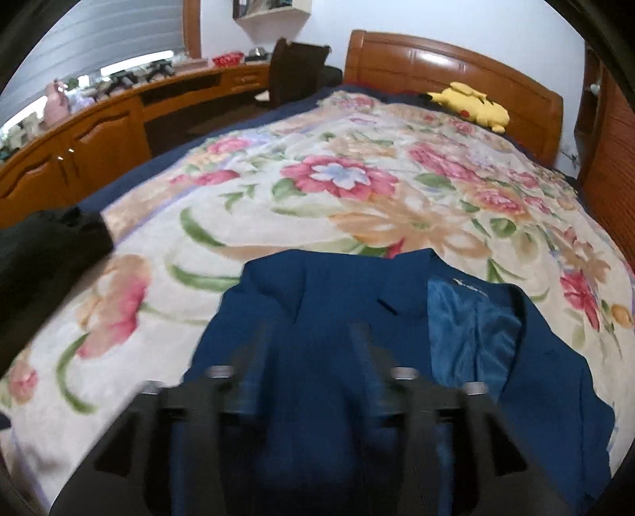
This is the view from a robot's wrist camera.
Which one is more distant from the lens: the point at (266, 243) or the point at (182, 111)?
[A] the point at (182, 111)
[B] the point at (266, 243)
A
Not the pixel distance, the real one: how far is the point at (374, 303) from the point at (308, 75)?
[A] 2.124 meters
[B] 1.226 meters
B
Say the depth of the point at (190, 246).
[A] 0.284 meters
[B] 0.480 meters
A
